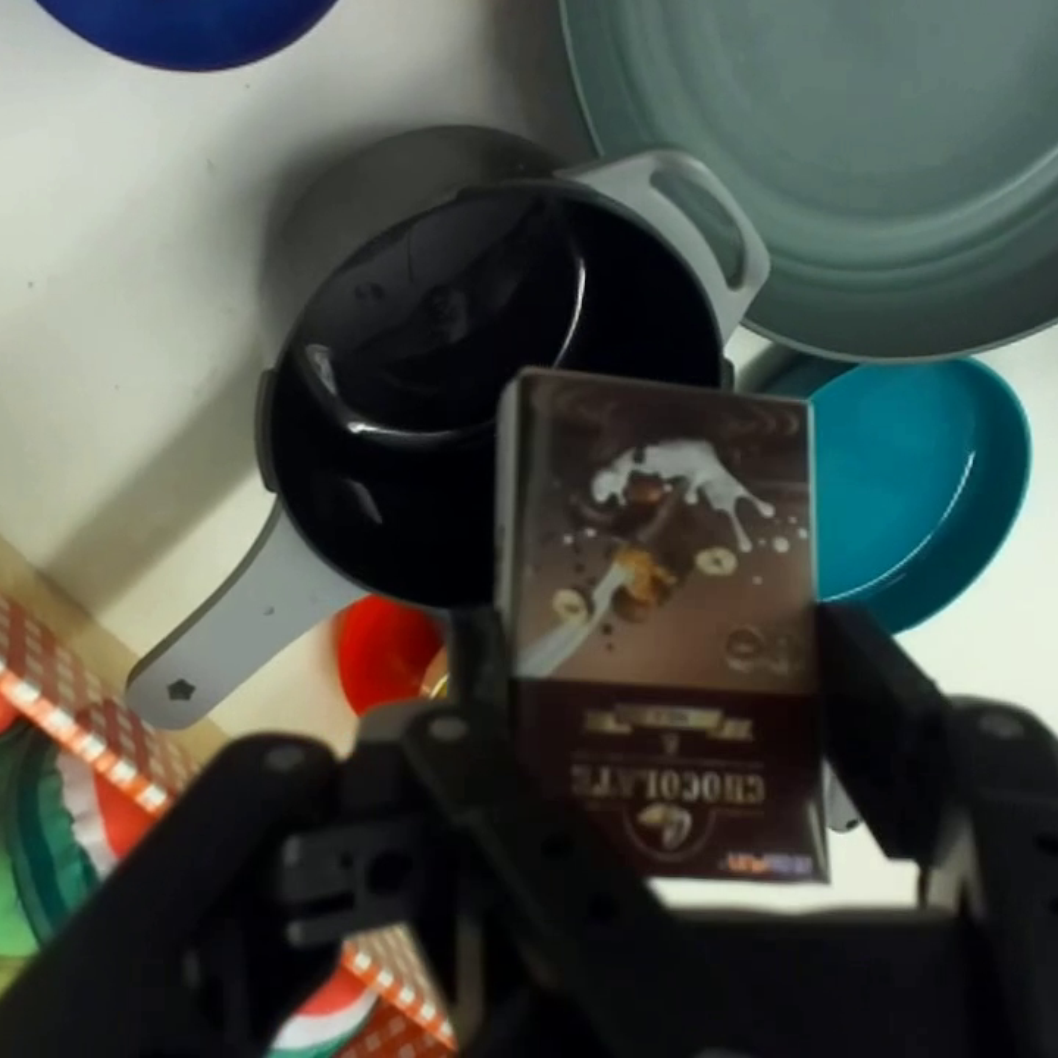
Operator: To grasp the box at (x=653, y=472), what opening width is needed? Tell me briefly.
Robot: For the box at (x=653, y=472), the width is 4.5 centimeters.
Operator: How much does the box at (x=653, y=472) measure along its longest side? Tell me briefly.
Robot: The real-world length of the box at (x=653, y=472) comes to approximately 7.0 centimeters.
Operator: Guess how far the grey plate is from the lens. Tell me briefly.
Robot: The camera is separated from the grey plate by 35.0 centimeters.
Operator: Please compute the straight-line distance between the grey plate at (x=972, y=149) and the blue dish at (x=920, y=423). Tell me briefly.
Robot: The grey plate at (x=972, y=149) and the blue dish at (x=920, y=423) are 9.5 centimeters apart.
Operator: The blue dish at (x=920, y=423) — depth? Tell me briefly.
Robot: Relative to the camera, the blue dish at (x=920, y=423) sits at a depth of 39.3 centimeters.
